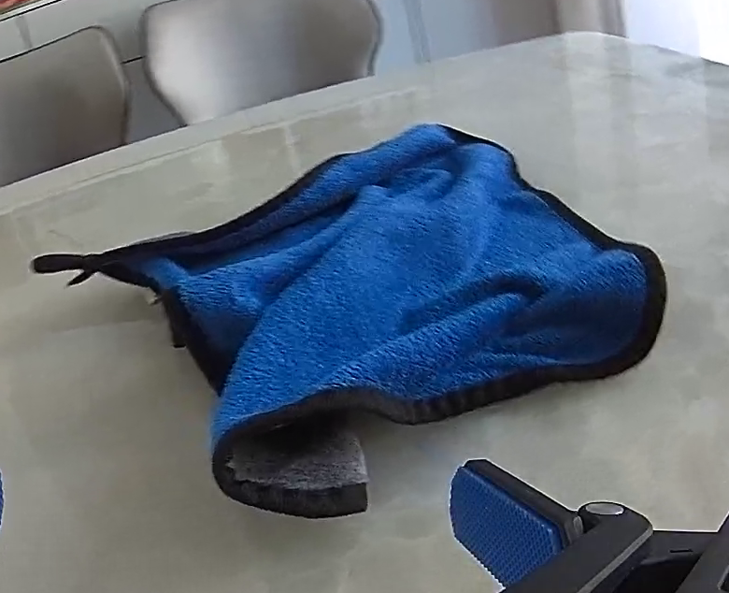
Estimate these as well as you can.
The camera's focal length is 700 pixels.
Input: Please determine how far apart the grey underside at (294, 465) and the point at (465, 291) are. Tell me briefly.
Output: roughly 12.8 centimetres
Input: Work out which of the blue towel at (410, 286) and the grey underside at (294, 465) is closer to the camera. Tell me briefly.
Output: Going with the grey underside.
Input: The point at (181, 548) and the pale marble-look table at (53, 416): which is further from the camera? Tell me briefly.
Output: Looks like the pale marble-look table at (53, 416).
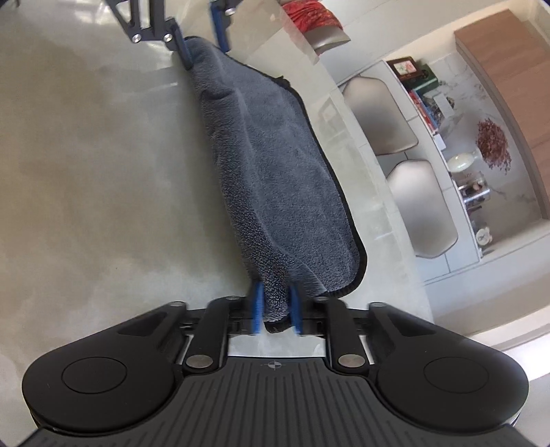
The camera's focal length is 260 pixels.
Input: Please determine how far apart the towel at (282, 179) and the point at (213, 326) are. Tell me briefly.
Output: roughly 16.6 centimetres
Input: Work out which of the point at (168, 180) and the towel at (282, 179) is closer to the camera. Tell me briefly.
Output: Going with the point at (168, 180).
Input: The point at (213, 326) and the point at (88, 233): which is further from the camera? Tell me briefly.
Output: Looks like the point at (88, 233).
